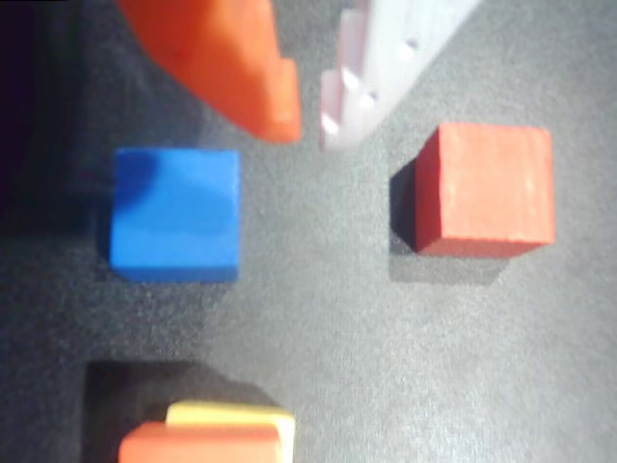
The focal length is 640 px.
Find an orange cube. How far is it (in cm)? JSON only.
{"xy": [483, 176], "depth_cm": 16.7}
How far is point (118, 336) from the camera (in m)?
0.183
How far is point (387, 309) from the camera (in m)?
0.189
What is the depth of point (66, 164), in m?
0.193
